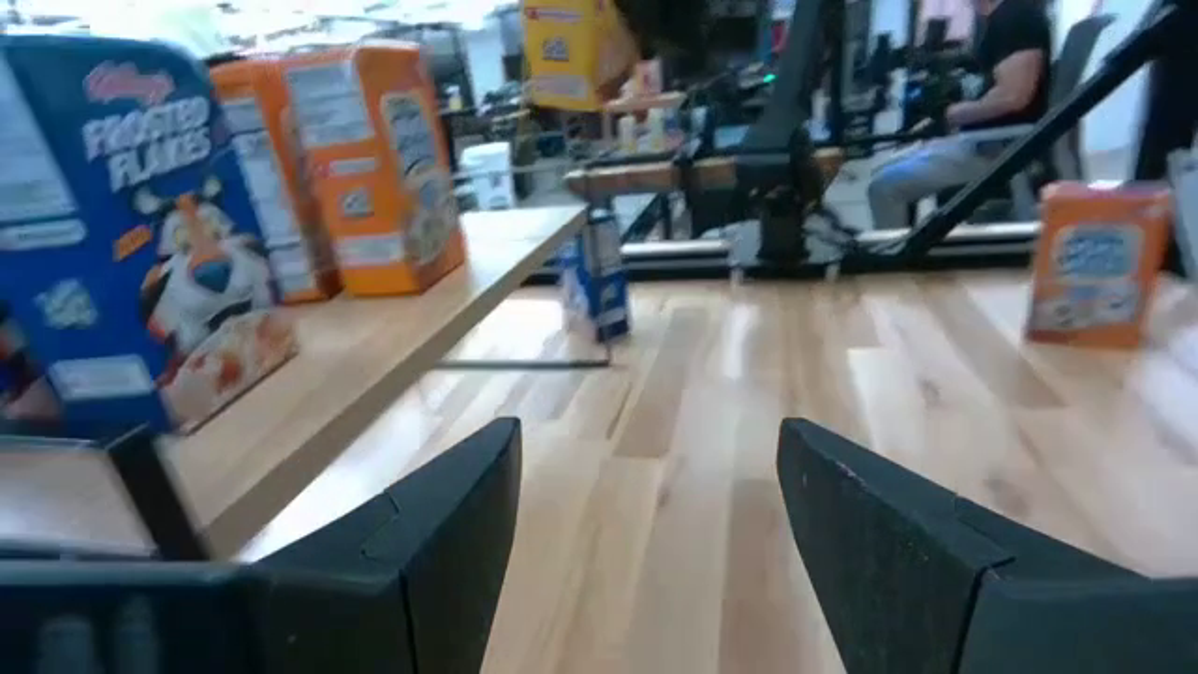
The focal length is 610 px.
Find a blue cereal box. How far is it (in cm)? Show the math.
Location: (135, 268)
Endpoints: (58, 37), (184, 432)
Apparent size = sqrt((184 - 58)^2 + (432 - 37)^2) = 415 px
True size ≈ 12.0 cm
Depth = focal length * true size / apparent size = 610 * 12.0 / 415 = 17.6 cm
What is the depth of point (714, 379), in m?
0.514
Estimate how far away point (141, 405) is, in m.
0.195
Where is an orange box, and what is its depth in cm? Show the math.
Location: (1105, 233)
Endpoints: (1091, 345), (1108, 190)
Apparent size = sqrt((1108 - 1091)^2 + (345 - 190)^2) = 156 px
True size ≈ 12.2 cm
Depth = focal length * true size / apparent size = 610 * 12.2 / 156 = 47.7 cm
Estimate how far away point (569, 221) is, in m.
0.449
